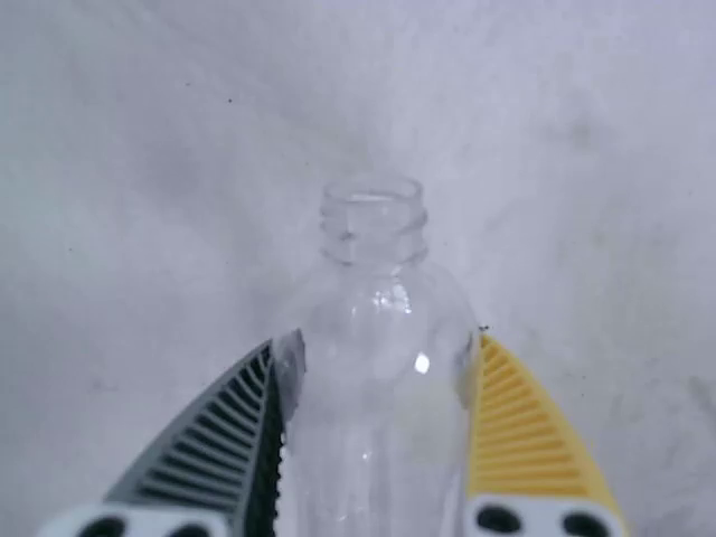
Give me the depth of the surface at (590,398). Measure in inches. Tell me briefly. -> The depth of the surface at (590,398) is 6.9 inches.
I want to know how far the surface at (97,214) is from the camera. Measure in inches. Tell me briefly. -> From where the picture was taken, the surface at (97,214) is about 6.0 inches away.
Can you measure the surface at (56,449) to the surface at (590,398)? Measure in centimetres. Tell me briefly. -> The distance from the surface at (56,449) to the surface at (590,398) is 18.0 centimetres.
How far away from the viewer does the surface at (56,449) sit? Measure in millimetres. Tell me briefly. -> The z-distance from the camera to the surface at (56,449) is 167 millimetres.
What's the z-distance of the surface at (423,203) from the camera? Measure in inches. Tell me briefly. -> Measured from the camera, the surface at (423,203) is 6.2 inches away.
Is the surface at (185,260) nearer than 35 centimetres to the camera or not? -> yes
